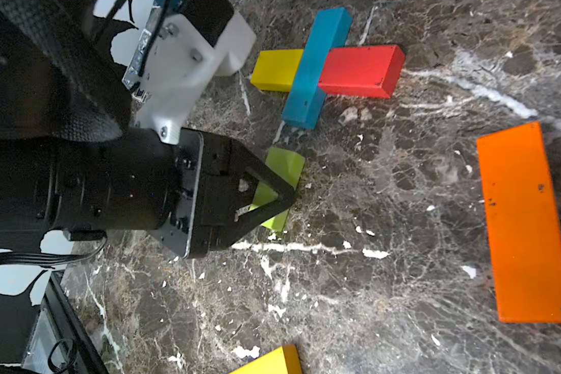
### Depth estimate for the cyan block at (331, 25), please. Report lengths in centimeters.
approx. 27.4 centimeters

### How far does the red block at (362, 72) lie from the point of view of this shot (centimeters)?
approx. 24.3 centimeters

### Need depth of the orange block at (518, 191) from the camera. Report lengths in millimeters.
approx. 166 millimeters

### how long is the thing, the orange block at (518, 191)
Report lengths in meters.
approx. 0.088 meters

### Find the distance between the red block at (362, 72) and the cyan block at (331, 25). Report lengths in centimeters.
approx. 6.0 centimeters

